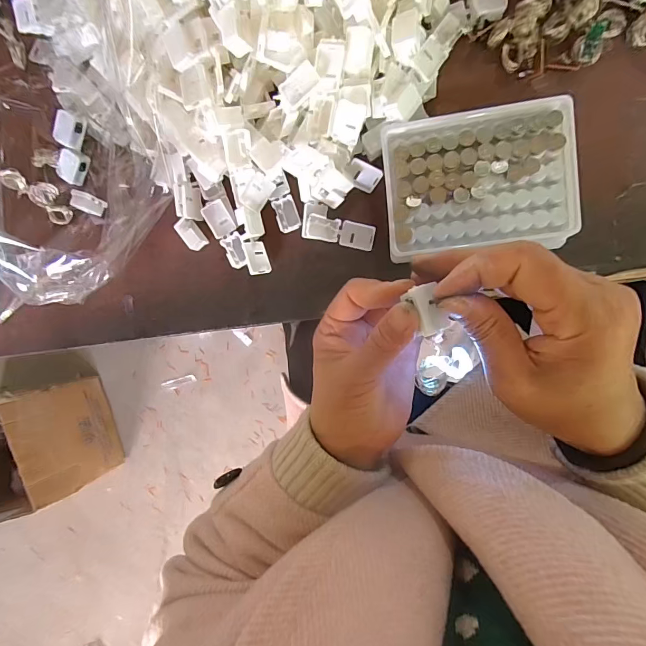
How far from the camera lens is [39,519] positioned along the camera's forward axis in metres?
1.117

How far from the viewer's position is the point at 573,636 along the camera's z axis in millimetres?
142

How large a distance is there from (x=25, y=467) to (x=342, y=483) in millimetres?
906

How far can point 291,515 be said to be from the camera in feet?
0.898

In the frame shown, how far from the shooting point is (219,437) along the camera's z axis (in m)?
1.111

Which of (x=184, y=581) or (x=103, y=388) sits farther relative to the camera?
(x=103, y=388)

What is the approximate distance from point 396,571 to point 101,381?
1159 millimetres

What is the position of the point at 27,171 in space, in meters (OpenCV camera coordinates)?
(-0.252, -0.127, 0.338)

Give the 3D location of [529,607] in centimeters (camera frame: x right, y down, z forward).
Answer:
(8.6, 12.0, 16.0)

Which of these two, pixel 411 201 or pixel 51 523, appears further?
pixel 51 523

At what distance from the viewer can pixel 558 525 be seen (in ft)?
0.591

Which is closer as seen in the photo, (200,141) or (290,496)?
(290,496)

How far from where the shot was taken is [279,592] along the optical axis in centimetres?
20.2

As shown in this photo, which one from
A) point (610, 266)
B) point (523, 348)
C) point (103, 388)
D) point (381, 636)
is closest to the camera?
point (381, 636)

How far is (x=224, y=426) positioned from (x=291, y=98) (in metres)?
0.976

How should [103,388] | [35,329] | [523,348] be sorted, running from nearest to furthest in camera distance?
[523,348]
[35,329]
[103,388]

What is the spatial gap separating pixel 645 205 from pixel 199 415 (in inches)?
41.98

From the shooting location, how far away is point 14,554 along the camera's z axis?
3.844ft

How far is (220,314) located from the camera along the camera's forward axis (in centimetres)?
34.8

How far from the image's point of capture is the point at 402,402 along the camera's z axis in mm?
262

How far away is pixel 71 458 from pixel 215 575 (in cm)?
85.7

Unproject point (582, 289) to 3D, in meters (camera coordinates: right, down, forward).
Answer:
(0.110, -0.013, 0.171)

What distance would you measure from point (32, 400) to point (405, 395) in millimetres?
975
